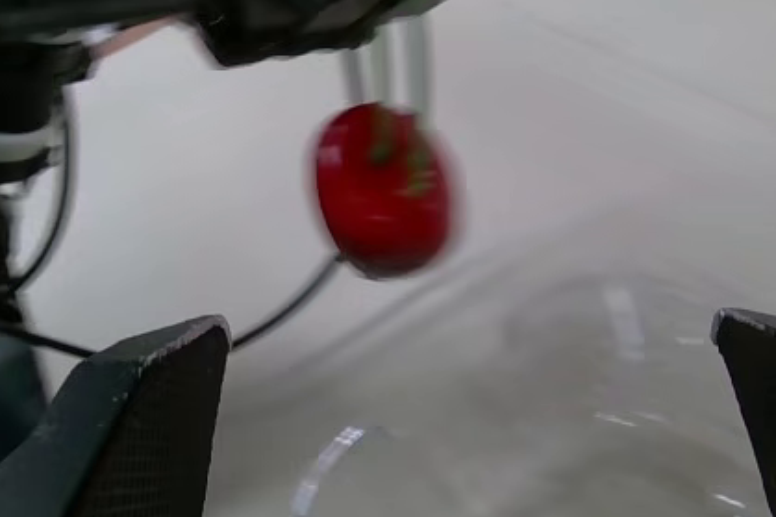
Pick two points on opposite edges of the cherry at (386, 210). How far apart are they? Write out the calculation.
Actual span: about 3.0 cm
Opposite edges: (371, 105), (396, 275)
Span in pixels = sqrt((396 - 371)^2 + (275 - 105)^2) = 172 px
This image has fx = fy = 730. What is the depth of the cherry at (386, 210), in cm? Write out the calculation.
Depth = focal length * actual span / span in pixels = 730 * 3.0 / 172 = 12.7 cm
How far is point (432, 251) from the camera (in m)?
0.13
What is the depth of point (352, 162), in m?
0.12
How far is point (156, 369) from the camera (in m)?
0.07
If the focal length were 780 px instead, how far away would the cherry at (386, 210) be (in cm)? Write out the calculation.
Depth = focal length * actual span / span in pixels = 780 * 3.0 / 172 = 13.6 cm
